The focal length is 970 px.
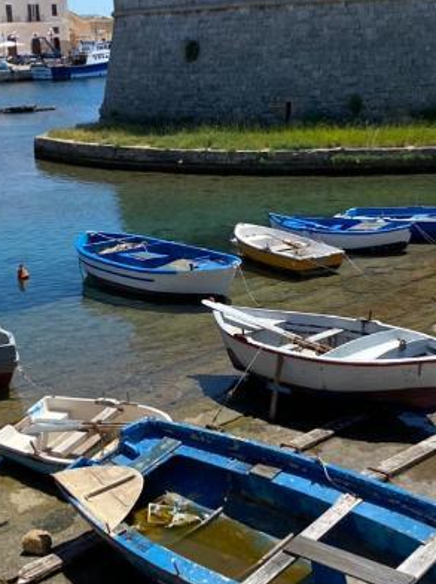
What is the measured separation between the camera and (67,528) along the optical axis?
24.0ft

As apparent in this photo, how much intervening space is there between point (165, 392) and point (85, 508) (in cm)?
399

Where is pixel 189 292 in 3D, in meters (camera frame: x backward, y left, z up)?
(-13.97, 0.41, -0.01)

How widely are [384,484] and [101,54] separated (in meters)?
73.2

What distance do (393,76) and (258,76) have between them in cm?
388

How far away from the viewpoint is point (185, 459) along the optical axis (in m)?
7.13

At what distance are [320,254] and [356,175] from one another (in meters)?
8.97

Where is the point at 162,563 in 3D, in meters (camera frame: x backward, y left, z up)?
(-5.73, 0.33, -1.61)

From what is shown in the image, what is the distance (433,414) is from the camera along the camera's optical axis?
9052 millimetres

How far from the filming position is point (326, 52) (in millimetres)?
27397

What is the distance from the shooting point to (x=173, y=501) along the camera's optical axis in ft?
22.7

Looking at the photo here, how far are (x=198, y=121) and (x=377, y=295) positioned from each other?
16343 mm

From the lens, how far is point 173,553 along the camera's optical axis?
5.85 m

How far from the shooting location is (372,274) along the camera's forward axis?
606 inches

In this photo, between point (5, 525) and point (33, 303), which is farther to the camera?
point (33, 303)

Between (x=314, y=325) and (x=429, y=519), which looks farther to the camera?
(x=314, y=325)

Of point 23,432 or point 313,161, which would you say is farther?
point 313,161

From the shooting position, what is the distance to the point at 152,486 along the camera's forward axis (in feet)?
23.2

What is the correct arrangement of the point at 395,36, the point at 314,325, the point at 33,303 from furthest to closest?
the point at 395,36 > the point at 33,303 > the point at 314,325

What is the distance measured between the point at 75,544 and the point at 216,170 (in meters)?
18.9

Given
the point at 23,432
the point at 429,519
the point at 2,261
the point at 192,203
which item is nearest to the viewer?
the point at 429,519

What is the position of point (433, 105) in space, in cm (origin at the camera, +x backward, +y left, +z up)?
(-2678, -585, 507)

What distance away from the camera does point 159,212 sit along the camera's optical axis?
2130 centimetres
